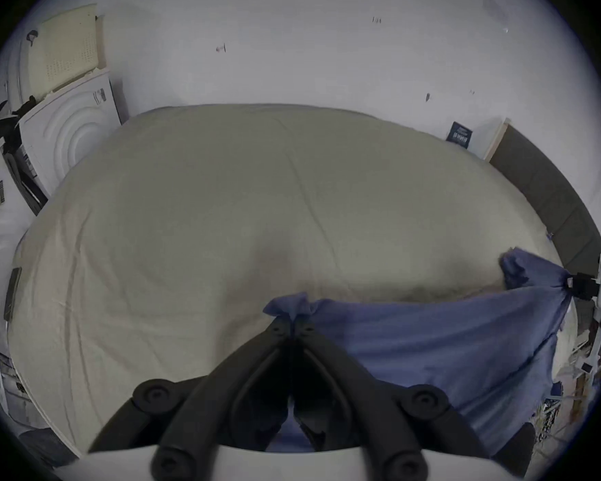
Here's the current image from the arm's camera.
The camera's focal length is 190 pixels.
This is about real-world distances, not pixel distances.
Measured point to point, the spot at pixel (x=294, y=67) and the spot at pixel (x=285, y=77) are 0.061 m apart.
The spot at pixel (x=324, y=207) lies at roughly 0.294 m from the camera.
The scene depth at the spot at pixel (x=191, y=117) is 0.540 m.
Of the spot at pixel (x=294, y=187) and the spot at pixel (x=298, y=72), the camera is farther from the spot at pixel (x=298, y=72).
The depth of the spot at pixel (x=285, y=77) is 0.640 m.
The spot at pixel (x=294, y=67) is at a depth of 0.604 m.
From where the picture was taken, the spot at pixel (x=307, y=368) is about 0.076 m away.
